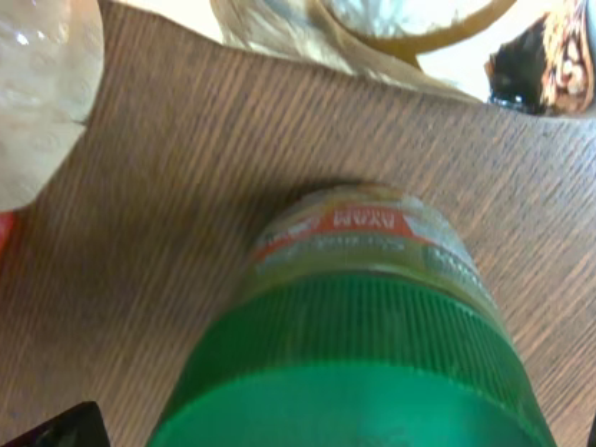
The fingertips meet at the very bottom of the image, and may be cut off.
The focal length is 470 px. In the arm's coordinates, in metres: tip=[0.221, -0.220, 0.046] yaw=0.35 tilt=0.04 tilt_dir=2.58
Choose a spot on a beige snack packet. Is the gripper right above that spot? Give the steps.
Beige snack packet: at (515, 55)
Spot straight below the gripper: (357, 297)
Gap right in the picture: about 0.031 m
Gap up in the picture: about 0.070 m
Picture right, in the arm's axes = (cos(yaw), sin(yaw)) = (cos(0.35), sin(0.35)) = (0.939, 0.343)
Picture up, in the arm's axes = (-sin(yaw), cos(yaw)) = (-0.343, 0.939)
Move = gap right * picture right + gap up * picture up = 0.031 * (0.939, 0.343) + 0.070 * (-0.343, 0.939) = (0.005, 0.076) m
Goal = tip + move = (0.221, -0.220) + (0.005, 0.076) = (0.226, -0.144) m
Length of the move = sqrt(0.005^2 + 0.076^2) = 0.076 m
Lined up (within 0.02 m)? 0.076 >= 0.02, so no
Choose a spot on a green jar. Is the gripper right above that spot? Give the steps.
Green jar: at (351, 410)
Spot straight below the gripper: (357, 297)
Gap right in the picture: about 0.000 m
Gap up in the picture: about 0.028 m (measured in the arm's xy plane; from this camera angle, the point appears below the landing spot)
Picture right, in the arm's axes = (cos(yaw), sin(yaw)) = (cos(0.35), sin(0.35)) = (0.939, 0.343)
Picture up, in the arm's axes = (-sin(yaw), cos(yaw)) = (-0.343, 0.939)
Move = gap right * picture right + gap up * picture up = 0.000 * (0.939, 0.343) + 0.028 * (-0.343, 0.939) = (-0.010, 0.026) m
Goal = tip + move = (0.221, -0.220) + (-0.010, 0.026) = (0.211, -0.194) m
Length of the move = sqrt((-0.010)^2 + 0.026^2) = 0.028 m
Lined up (within 0.02 m)? 0.028 >= 0.02, so no
